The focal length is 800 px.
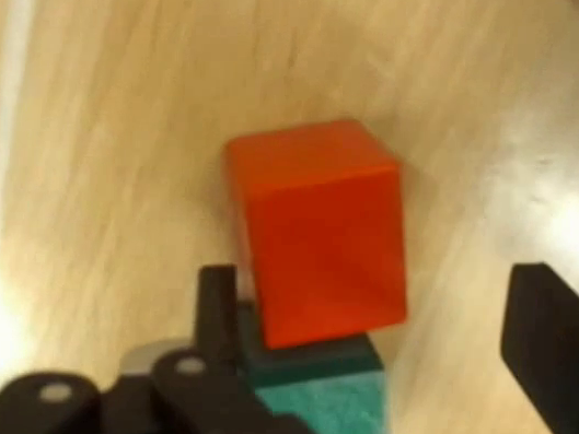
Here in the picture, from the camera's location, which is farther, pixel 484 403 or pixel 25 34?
pixel 484 403

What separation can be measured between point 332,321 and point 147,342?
52mm

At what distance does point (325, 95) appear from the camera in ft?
0.549

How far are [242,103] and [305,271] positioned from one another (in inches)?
1.63

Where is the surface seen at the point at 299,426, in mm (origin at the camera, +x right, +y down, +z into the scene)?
(1, 26, 97)

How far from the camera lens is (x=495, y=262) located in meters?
0.187

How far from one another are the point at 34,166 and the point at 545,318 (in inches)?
4.12

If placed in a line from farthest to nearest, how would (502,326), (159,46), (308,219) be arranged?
(502,326), (159,46), (308,219)

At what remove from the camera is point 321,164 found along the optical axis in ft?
0.465

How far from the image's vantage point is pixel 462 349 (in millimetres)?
194

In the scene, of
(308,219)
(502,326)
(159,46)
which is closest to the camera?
(308,219)

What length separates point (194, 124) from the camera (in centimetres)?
16.5

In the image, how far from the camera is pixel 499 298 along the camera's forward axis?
190 mm

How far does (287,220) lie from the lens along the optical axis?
0.450 ft

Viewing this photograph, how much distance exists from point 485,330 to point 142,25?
4.13 inches

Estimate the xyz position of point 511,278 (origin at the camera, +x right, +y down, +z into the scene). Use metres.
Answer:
(0.047, 0.013, 0.172)

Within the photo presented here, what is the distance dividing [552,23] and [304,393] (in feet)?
0.299

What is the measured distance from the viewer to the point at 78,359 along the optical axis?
17.8cm

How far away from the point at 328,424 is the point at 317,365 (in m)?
0.011

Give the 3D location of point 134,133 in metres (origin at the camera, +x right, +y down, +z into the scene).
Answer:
(-0.032, -0.017, 0.163)

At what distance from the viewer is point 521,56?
17.1 cm

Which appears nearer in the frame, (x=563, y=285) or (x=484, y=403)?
(x=563, y=285)
